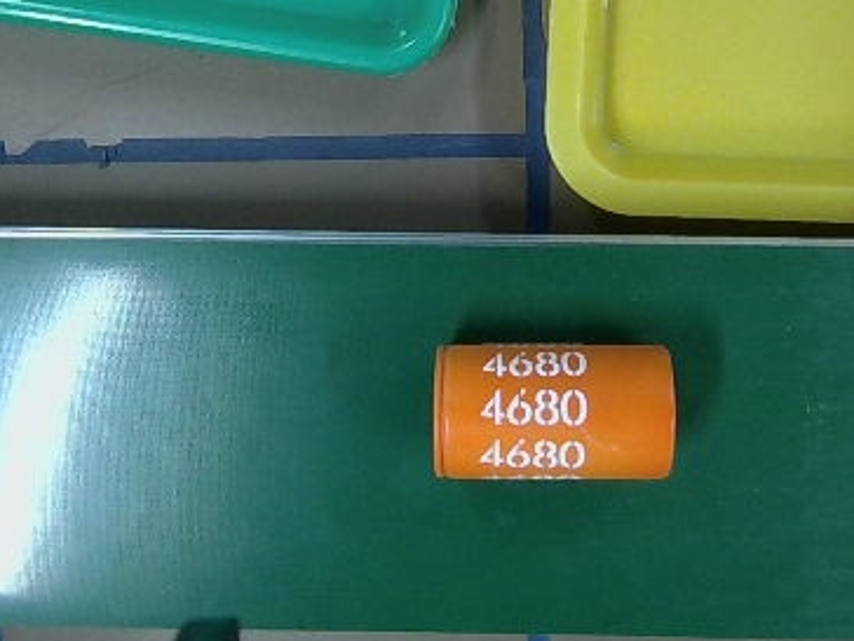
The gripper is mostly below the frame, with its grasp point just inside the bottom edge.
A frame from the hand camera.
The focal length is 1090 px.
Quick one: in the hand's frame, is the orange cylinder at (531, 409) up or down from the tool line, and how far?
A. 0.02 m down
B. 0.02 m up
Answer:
A
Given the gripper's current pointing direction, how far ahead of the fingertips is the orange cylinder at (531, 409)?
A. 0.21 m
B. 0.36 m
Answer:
A
